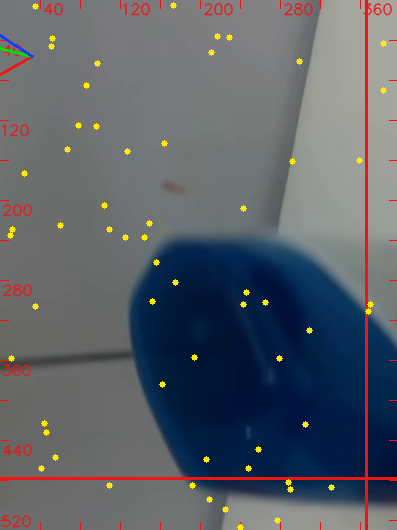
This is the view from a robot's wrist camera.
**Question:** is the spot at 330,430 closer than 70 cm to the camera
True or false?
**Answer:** true

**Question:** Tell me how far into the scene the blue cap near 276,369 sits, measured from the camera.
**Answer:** 33.8 cm

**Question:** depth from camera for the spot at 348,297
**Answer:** 31.8 cm

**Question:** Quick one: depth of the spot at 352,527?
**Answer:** 31.4 cm

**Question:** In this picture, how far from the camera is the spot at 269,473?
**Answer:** 35.2 cm

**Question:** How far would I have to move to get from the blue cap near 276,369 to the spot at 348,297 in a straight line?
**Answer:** 4.9 cm

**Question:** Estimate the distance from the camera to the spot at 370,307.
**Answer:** 30.8 cm

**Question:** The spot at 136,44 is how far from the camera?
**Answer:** 29.3 cm

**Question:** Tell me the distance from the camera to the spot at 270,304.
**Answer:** 34.6 cm

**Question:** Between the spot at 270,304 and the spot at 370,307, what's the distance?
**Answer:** 5.4 cm

